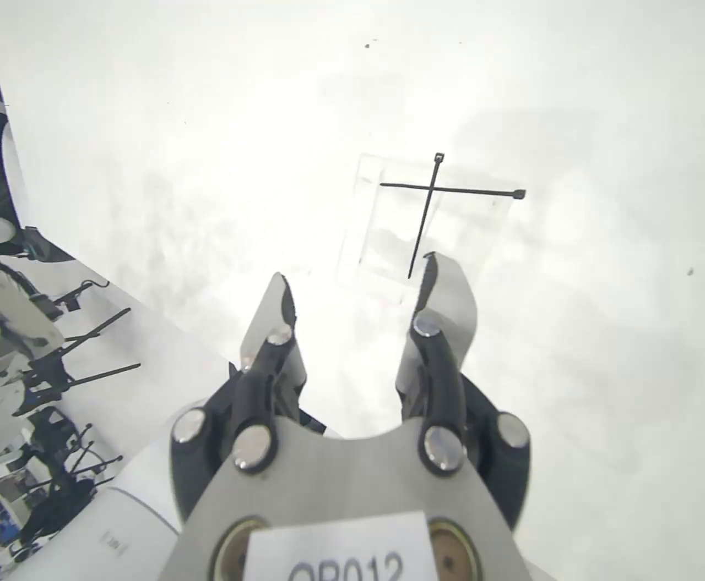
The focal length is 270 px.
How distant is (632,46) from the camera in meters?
0.122

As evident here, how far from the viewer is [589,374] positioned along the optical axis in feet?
0.573

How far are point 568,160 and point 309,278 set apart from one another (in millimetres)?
209

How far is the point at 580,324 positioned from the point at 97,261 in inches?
24.42

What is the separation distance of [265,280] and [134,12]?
0.932ft

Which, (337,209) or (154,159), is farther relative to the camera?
(154,159)

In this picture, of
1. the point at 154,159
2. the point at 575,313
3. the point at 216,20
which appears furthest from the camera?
the point at 154,159

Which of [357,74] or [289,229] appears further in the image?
[289,229]

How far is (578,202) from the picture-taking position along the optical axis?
151mm

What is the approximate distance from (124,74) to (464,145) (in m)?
0.357

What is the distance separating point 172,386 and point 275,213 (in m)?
2.339

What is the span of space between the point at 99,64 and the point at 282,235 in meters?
0.291

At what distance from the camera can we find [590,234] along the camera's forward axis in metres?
0.153

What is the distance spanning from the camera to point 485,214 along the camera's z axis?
0.564ft

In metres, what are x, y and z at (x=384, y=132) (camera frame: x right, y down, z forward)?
(0.021, -0.107, 0.180)

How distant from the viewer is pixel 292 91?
19.7 cm

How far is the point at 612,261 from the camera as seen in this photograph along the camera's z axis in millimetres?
152

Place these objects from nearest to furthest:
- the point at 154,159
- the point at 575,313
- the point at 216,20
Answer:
the point at 575,313 → the point at 216,20 → the point at 154,159

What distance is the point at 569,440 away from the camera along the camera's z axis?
0.634ft

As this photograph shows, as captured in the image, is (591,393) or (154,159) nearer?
(591,393)

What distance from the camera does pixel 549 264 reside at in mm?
166

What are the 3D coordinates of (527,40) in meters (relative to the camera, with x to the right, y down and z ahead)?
(0.095, -0.133, 0.137)

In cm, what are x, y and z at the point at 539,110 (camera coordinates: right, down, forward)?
(10.7, -9.9, 14.4)
